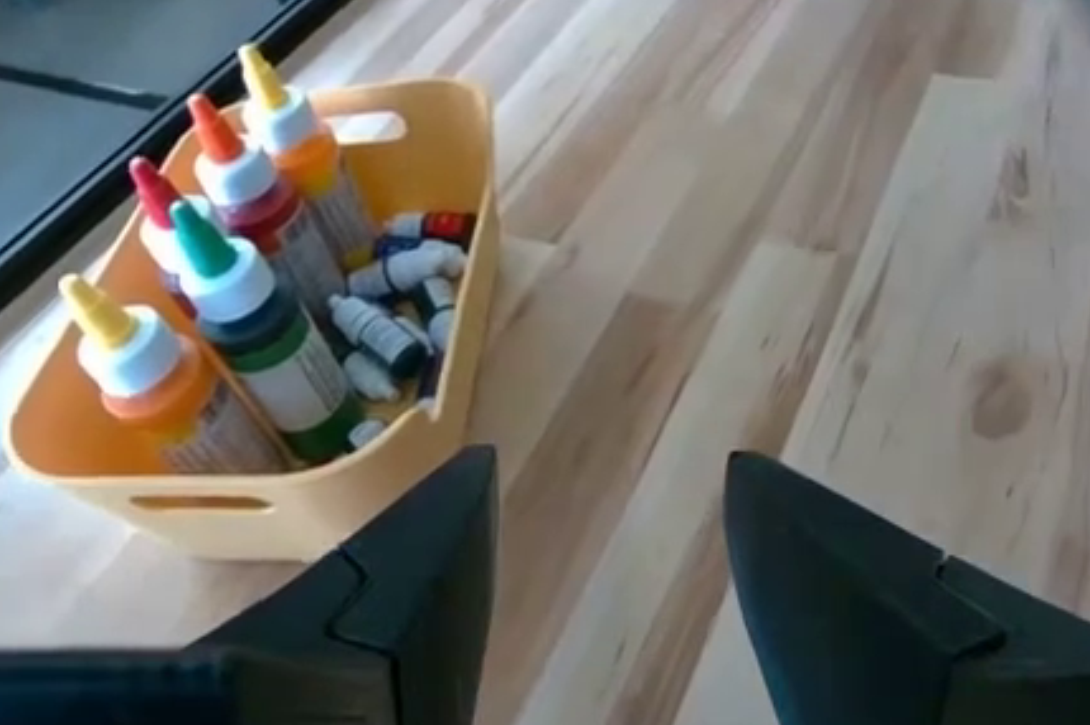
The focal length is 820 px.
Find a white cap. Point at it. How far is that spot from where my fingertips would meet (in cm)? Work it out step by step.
Where the fingertips would meet: at (627, 496), depth ≈ 11.0 cm
White cap: at (130, 368), depth ≈ 25.7 cm
Forward = object depth - fingertip depth = 25.7 - 11.0 = 14.7 cm
Right of the fingertips ≈ -14.2 cm
Down from the fingertips ≈ -1.4 cm
Distance = sqrt(forward^2 + right^2 + down^2) = sqrt(14.7^2 + (-14.2)^2 + (-1.4)^2) = 20.5 cm
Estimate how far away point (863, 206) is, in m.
0.377
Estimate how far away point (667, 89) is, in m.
0.464
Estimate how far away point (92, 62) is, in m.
2.669
